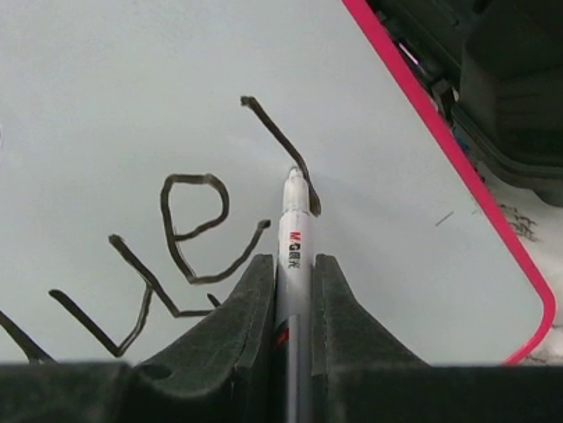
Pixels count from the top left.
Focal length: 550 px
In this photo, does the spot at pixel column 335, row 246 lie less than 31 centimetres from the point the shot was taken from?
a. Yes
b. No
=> a
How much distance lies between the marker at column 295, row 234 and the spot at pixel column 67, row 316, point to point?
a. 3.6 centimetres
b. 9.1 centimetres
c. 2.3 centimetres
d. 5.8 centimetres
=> b
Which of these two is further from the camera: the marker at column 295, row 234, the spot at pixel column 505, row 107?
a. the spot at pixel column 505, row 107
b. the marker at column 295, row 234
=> a
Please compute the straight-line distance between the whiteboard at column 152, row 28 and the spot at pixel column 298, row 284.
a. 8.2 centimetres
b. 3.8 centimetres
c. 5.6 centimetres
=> a
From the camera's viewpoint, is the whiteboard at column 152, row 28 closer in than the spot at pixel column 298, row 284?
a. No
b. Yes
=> a
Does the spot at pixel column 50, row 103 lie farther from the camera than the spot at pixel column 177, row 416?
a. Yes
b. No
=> a
